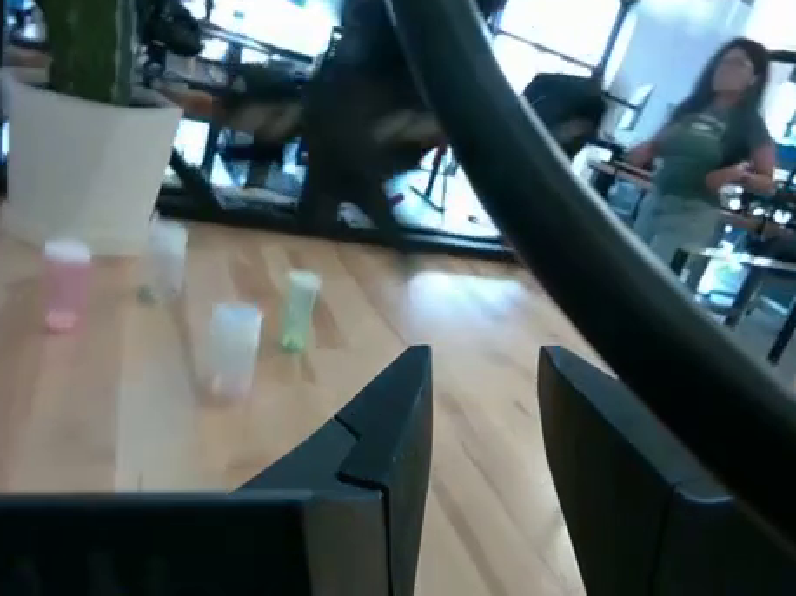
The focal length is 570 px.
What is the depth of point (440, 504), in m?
0.352
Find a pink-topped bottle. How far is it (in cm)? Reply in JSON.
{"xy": [68, 256], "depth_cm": 37.6}
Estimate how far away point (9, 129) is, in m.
0.455
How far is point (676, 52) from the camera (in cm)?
460.9
